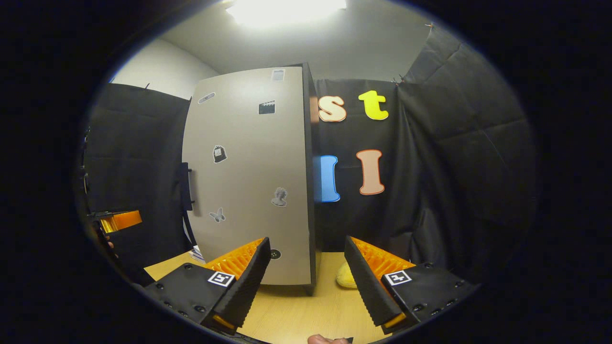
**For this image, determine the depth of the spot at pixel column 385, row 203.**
About 845 millimeters.

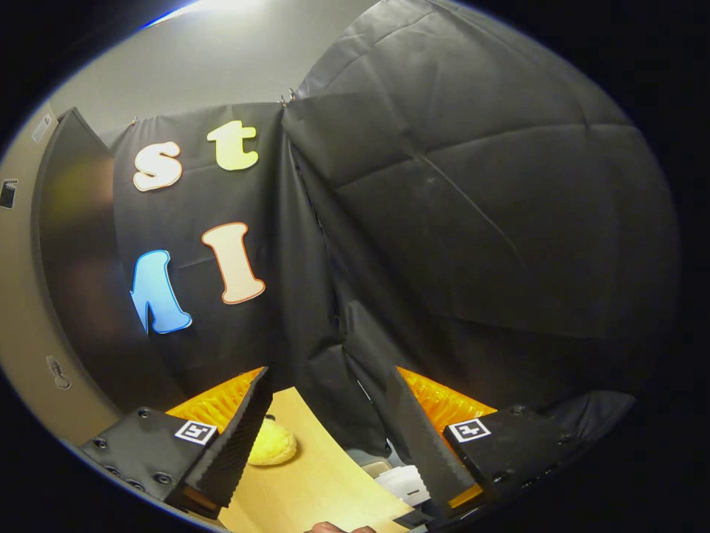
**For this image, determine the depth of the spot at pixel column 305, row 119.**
About 665 millimeters.

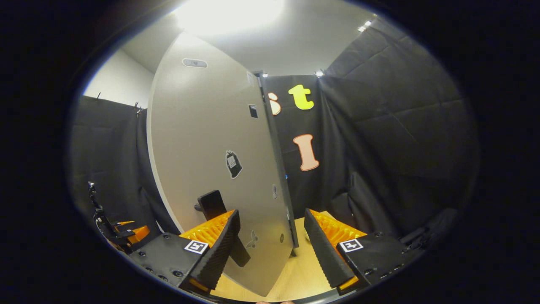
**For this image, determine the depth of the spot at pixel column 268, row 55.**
About 1543 millimeters.

